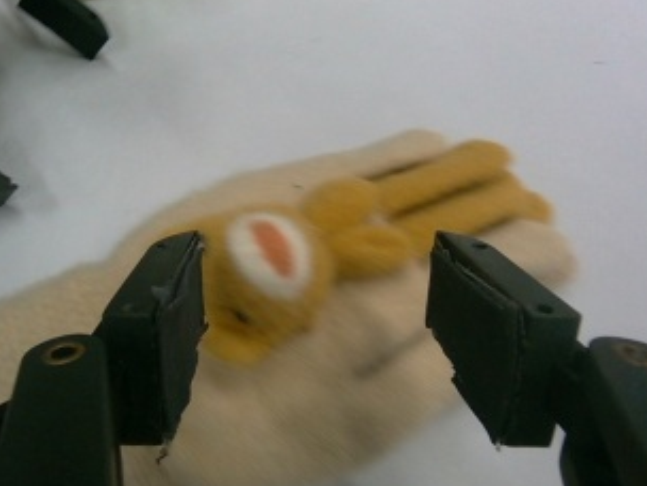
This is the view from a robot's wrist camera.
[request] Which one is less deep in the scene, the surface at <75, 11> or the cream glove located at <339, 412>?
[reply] The cream glove located at <339, 412>
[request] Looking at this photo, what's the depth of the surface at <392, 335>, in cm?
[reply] 15.5cm
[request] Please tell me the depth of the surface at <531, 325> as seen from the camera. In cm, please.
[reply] 7.2cm
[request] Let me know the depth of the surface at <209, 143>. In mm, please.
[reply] 207mm
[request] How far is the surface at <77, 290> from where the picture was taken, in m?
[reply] 0.163m
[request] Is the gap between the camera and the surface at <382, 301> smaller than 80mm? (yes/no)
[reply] No
